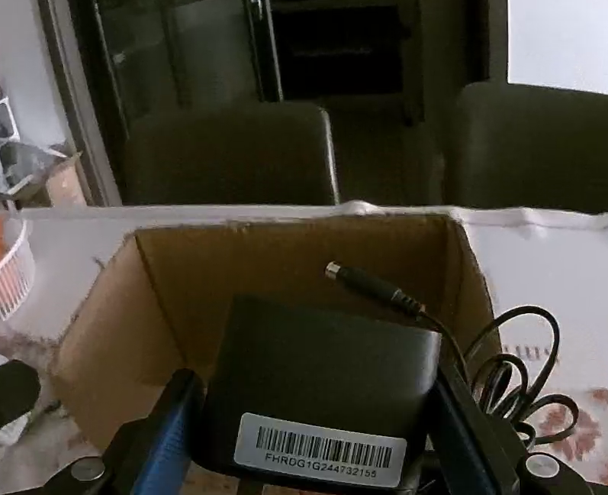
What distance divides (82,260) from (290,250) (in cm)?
40.6

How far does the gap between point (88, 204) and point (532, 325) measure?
1821 millimetres

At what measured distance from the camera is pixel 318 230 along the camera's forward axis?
1.043 feet

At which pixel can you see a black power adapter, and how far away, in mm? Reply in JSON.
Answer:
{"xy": [329, 378], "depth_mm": 99}

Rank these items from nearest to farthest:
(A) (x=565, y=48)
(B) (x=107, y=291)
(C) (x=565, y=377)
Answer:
(B) (x=107, y=291)
(C) (x=565, y=377)
(A) (x=565, y=48)

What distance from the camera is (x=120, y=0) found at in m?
1.438

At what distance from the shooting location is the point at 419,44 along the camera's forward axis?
4.734 ft

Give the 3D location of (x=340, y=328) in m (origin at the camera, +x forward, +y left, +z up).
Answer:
(0.104, -0.008, -0.018)

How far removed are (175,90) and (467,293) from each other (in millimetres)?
1580

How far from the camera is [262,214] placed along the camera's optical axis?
0.638 meters

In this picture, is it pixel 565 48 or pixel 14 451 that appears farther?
pixel 565 48

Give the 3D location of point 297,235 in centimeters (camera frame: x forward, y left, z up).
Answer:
(32.2, 0.5, 0.8)

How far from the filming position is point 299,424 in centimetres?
9.5

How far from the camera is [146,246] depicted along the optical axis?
0.342 meters

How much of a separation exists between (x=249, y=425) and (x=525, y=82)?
1.391m

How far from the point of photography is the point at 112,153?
1.794 m

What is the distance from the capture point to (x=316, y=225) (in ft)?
1.038

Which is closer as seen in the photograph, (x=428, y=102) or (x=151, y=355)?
(x=151, y=355)
